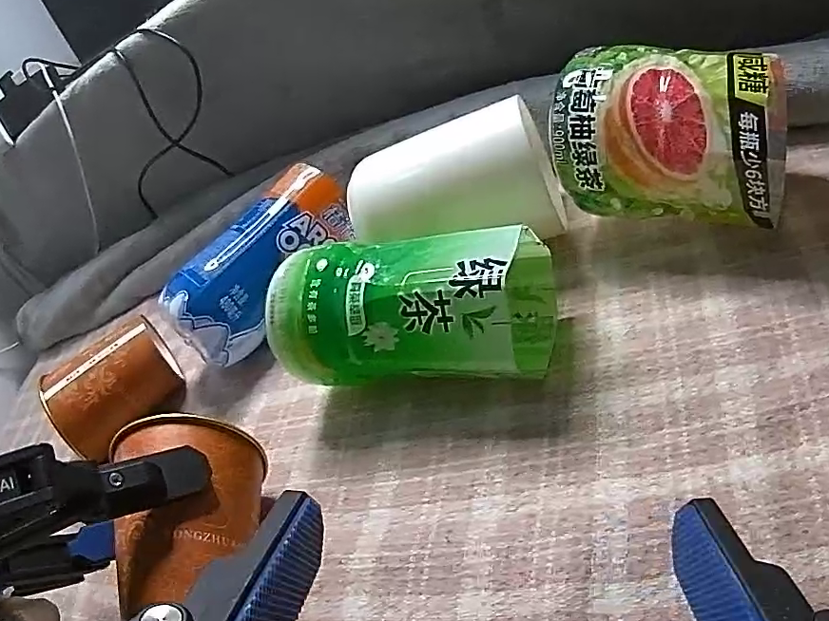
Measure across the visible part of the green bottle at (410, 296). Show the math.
True size: about 5.3 cm
Endpoints: (408, 240), (413, 374)
Size in the image = sqrt((413 - 408)^2 + (374 - 240)^2) = 134 px
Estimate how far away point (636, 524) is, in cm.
18.1
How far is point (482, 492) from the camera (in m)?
0.214
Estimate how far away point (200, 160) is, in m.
0.399
